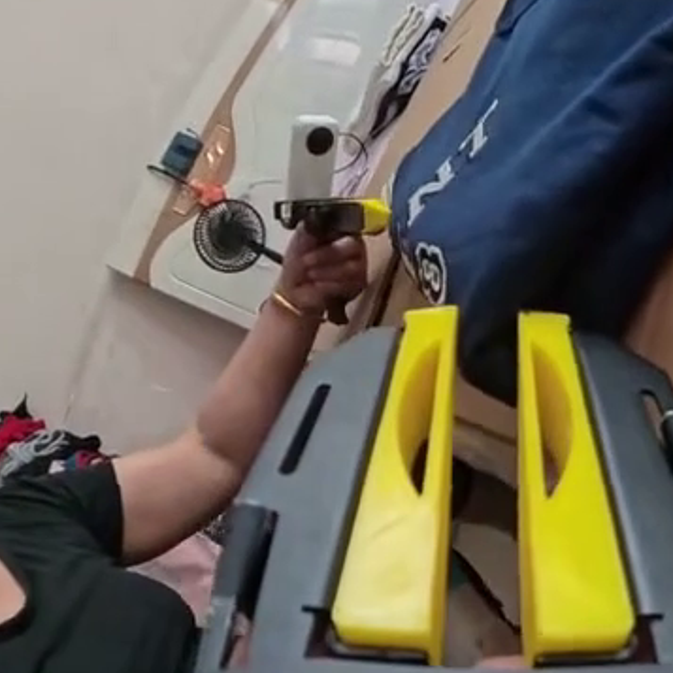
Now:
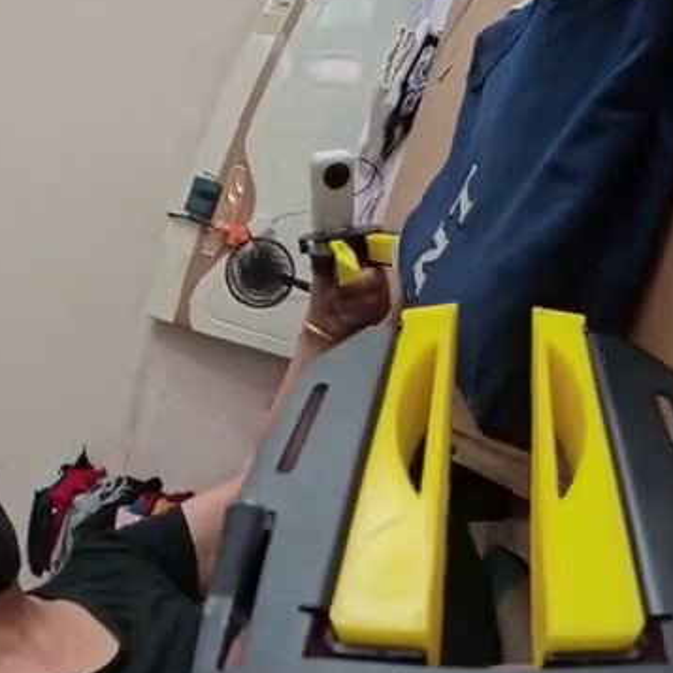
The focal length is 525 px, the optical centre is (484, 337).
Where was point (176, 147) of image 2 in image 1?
[162, 99]
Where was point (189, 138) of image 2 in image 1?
[177, 92]
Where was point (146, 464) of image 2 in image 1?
[86, 421]
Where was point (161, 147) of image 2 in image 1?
[147, 96]
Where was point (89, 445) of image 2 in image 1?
[31, 394]
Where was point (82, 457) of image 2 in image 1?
[21, 405]
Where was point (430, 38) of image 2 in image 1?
[438, 22]
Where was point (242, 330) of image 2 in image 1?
[202, 294]
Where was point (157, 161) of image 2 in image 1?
[142, 109]
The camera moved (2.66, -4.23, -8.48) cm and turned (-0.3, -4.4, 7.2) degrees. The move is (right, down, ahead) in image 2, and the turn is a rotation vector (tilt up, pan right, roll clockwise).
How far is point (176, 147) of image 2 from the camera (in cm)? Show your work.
Match in image 1: (162, 99)
Lens distortion: too large to triangulate
Estimated depth: about 492.3 cm
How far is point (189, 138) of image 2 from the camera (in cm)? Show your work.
Match in image 1: (177, 92)
Lens distortion: too large to triangulate
Estimated depth: about 496.1 cm
